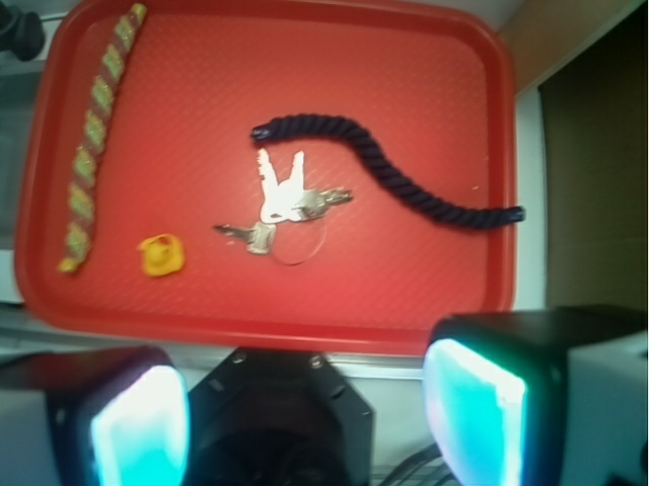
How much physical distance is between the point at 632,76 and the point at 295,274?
28.8 centimetres

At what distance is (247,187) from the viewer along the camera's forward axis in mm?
275

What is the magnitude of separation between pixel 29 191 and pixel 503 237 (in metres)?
0.389

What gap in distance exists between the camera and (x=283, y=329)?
0.859 feet

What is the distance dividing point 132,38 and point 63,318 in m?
0.241

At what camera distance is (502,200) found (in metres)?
0.273

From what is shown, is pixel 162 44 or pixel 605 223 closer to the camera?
pixel 605 223

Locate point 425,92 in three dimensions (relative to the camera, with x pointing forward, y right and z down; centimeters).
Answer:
(28.8, 10.3, -13.7)

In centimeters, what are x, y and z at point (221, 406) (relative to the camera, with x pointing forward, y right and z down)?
(23.0, -6.1, 11.1)

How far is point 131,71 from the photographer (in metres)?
0.278

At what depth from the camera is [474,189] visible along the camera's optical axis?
0.283 meters

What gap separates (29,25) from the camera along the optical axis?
0.271 meters

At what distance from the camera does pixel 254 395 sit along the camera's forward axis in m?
0.225

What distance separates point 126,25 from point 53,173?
0.141m

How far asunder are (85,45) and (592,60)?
1.427 ft

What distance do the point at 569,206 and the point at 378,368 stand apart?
213 mm

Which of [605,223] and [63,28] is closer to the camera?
[605,223]

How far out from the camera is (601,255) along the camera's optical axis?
237mm

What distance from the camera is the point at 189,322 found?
0.260 metres

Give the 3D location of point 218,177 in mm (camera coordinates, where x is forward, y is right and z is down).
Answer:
(274, -74, -58)

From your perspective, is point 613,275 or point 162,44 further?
point 162,44
